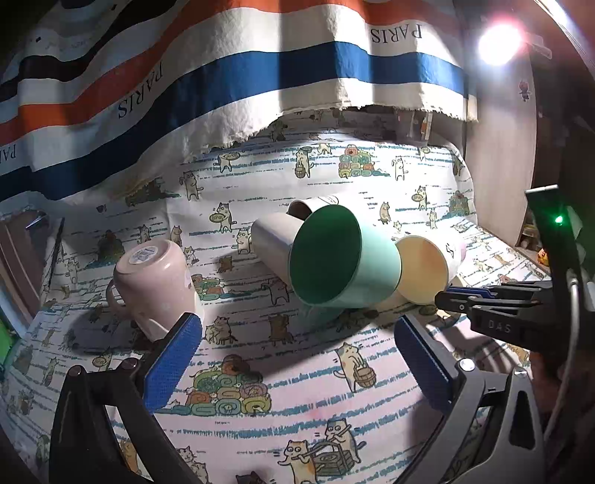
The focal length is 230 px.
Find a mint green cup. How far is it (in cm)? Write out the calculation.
Position in the image: (344, 263)
Opposite edges: (290, 254), (400, 259)
Span in the image = sqrt((400 - 290)^2 + (259 - 254)^2) = 110 px
Real span: about 11.1 cm
Depth = focal length * real span / span in the image = 230 * 11.1 / 110 = 23.2 cm
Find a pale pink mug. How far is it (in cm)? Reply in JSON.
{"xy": [151, 279], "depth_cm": 17.0}
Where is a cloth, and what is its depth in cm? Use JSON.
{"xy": [308, 394], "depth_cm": 15.9}
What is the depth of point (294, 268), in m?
0.23
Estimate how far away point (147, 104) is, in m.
0.23
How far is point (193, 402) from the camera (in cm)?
14.9
